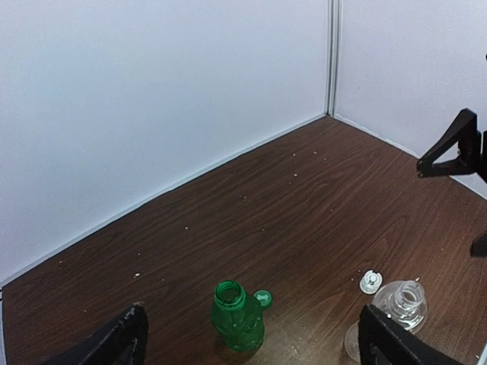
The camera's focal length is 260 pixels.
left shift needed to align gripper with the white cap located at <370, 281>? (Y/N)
N.

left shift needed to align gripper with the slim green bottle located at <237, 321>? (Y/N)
Y.

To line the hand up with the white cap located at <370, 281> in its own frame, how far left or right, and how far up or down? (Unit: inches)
Right by 7.4 inches, down by 7.6 inches.

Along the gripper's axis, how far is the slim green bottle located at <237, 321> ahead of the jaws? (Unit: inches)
Approximately 4.1 inches.

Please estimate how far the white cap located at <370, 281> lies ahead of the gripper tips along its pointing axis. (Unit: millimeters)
Approximately 206 millimeters.

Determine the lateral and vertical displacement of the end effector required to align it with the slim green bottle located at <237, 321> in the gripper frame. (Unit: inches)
Left by 0.6 inches, down by 5.5 inches.

